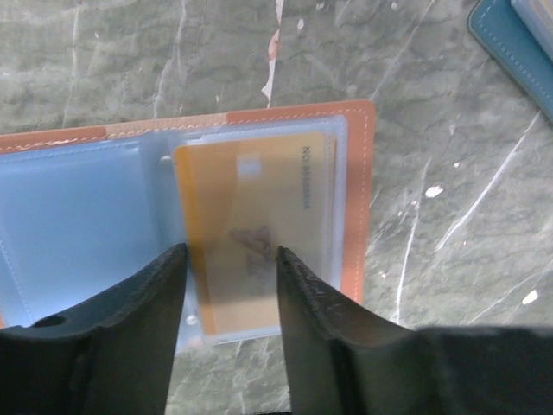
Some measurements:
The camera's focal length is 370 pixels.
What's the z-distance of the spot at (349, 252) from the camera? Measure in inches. 6.7 inches
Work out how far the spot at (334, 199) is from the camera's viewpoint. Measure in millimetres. 154 millimetres
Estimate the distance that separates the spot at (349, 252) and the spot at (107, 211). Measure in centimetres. 10.4 centimetres
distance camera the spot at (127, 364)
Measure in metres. 0.069 metres
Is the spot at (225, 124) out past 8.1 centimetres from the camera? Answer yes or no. yes
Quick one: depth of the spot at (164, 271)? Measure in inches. 4.3 inches
